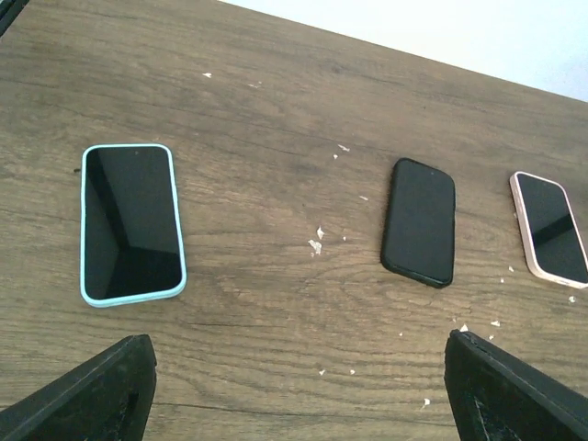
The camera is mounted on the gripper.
point (10, 298) distance from viewpoint (meters) = 0.259
depth reading for point (545, 378) (meters) = 0.065
point (70, 292) range from camera (meters) = 0.271
point (430, 16) distance to camera (meters) = 0.526
distance camera to point (400, 185) (meters) = 0.402
